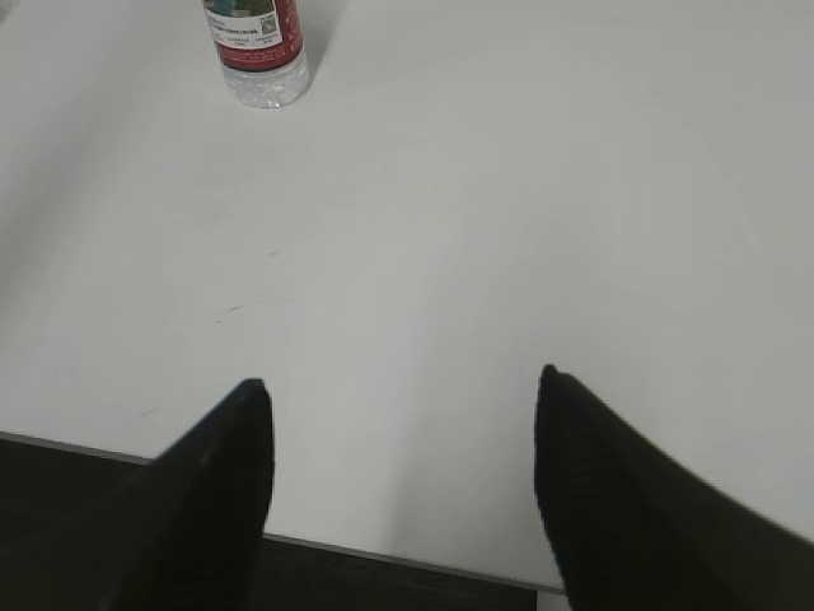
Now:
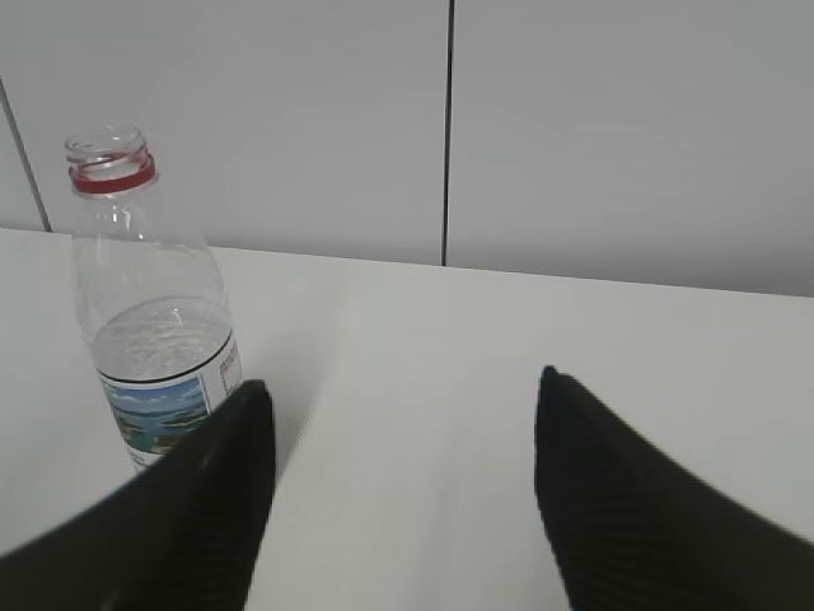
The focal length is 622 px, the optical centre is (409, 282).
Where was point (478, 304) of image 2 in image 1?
out of view
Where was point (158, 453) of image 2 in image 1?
[235, 18]
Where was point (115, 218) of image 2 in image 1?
out of view
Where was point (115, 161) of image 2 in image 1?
out of view
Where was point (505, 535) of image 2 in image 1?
[481, 104]
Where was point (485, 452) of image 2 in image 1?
[471, 56]
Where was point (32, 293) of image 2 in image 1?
out of view
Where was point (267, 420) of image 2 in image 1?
on the gripper
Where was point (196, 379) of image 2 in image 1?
out of view
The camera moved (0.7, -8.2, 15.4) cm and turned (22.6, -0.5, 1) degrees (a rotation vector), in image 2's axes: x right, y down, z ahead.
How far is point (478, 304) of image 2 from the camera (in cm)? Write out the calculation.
In image 1: out of view, so can't triangulate
Depth by eye ≈ 52.6 cm
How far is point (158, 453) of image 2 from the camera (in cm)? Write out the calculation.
In image 1: (235, 18)
Lens distortion: small
Without the rotation = (235, 18) rotated by (-22.6, 0.5, -1) degrees = (252, 281)
Disparity in y = 281 − 453 = -172 px
Pixels from centre = 281 − 282 = -1 px
Depth = (focal length × move down − pixels from centre × move ahead) ÷ disparity = (622 × (-8.2) − (-1) × 15.4) ÷ (-172) = (-5100.4 − (-15.4)) ÷ (-172) = -5085 ÷ (-172) = 29.6 cm
